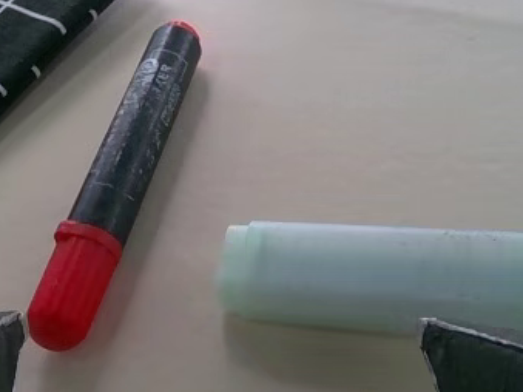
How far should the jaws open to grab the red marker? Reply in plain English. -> About 1.7 cm, judging by the image.
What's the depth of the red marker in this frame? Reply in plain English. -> That's 16.7 cm.
